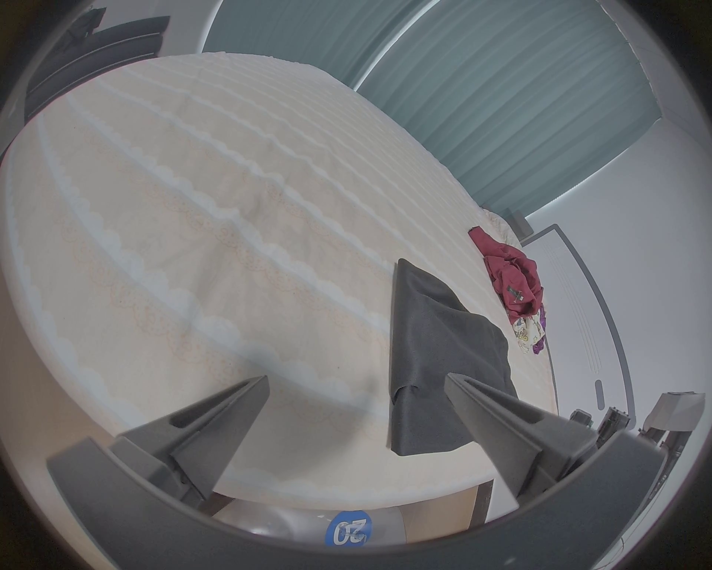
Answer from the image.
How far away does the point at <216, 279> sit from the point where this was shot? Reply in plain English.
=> 4 inches from the camera.
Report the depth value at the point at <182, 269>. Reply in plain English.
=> It's 4 inches away.
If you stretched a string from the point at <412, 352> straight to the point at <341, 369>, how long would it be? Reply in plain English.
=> About 3 inches, straight-line.
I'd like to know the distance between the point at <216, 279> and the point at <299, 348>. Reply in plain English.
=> My estimate is 3 inches.
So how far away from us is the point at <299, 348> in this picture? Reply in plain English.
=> Estimated at 5 inches.
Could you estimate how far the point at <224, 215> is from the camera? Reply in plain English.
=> It's roughly 5 inches from the lens.
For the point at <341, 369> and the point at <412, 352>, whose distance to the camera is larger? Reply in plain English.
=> The point at <412, 352> is the more distant one.
